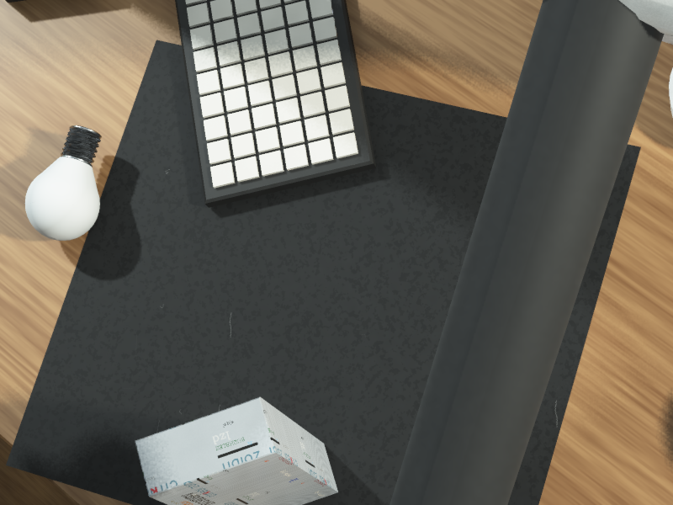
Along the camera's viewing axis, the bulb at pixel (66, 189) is 4.1 ft out.
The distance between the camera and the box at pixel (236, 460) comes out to 3.4 ft.
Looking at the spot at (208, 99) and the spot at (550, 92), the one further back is the spot at (208, 99).
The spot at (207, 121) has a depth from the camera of 4.2 ft.
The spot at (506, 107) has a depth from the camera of 4.1 ft.
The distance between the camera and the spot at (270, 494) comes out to 3.7 ft.
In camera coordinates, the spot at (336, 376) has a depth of 4.0 ft.
